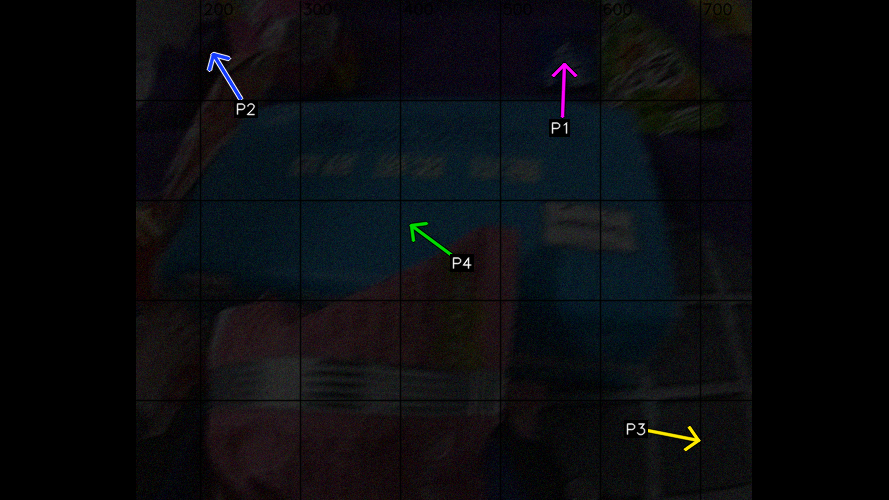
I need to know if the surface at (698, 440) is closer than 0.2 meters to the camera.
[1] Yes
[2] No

[1]

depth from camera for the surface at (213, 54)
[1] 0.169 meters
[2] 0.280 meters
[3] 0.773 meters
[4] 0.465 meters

[2]

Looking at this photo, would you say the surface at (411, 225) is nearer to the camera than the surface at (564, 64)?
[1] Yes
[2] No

[1]

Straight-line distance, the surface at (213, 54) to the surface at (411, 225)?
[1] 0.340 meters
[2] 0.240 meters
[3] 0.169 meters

[2]

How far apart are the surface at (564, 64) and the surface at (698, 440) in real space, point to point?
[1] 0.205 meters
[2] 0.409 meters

[1]

